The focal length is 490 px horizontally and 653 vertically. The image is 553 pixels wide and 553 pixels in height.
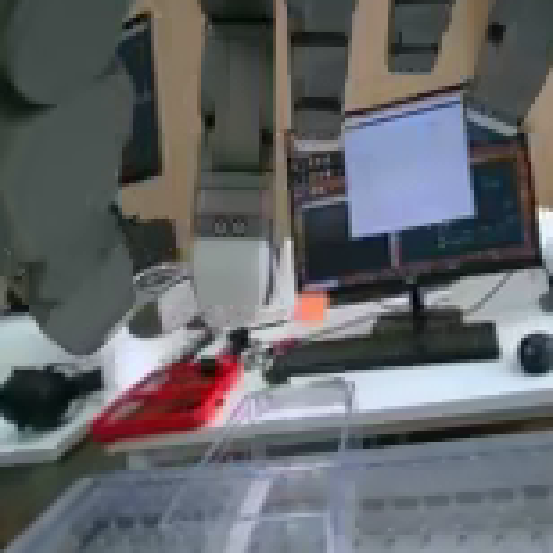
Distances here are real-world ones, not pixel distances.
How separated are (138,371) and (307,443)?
823 mm

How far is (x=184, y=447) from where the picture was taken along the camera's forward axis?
0.789 m

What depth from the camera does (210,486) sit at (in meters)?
0.455

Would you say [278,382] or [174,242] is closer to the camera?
[278,382]

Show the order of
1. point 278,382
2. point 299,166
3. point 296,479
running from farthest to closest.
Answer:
1. point 299,166
2. point 278,382
3. point 296,479

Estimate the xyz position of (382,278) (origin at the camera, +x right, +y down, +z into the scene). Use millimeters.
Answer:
(240, 3, 1111)

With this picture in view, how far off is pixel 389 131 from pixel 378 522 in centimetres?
85.3

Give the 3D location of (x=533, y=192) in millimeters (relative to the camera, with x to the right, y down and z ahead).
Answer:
(539, -133, 1006)

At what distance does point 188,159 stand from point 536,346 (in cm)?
249.7

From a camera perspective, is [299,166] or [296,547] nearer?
[296,547]

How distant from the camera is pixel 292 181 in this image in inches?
46.89

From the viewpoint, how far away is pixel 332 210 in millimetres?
1155

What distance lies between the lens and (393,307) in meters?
1.298

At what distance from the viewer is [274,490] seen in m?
0.445

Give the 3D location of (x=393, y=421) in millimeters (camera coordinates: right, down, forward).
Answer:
(177, 166, 749)

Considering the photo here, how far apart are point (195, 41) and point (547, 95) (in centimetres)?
196.7

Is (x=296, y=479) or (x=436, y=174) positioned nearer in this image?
(x=296, y=479)

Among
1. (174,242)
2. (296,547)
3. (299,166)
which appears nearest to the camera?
(296,547)

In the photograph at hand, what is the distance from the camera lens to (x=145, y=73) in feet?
4.195

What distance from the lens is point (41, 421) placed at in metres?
0.963

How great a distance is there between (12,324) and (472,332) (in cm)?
108.6

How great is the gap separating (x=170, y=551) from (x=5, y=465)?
66.1 centimetres

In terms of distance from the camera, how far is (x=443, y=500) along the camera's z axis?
0.385 metres
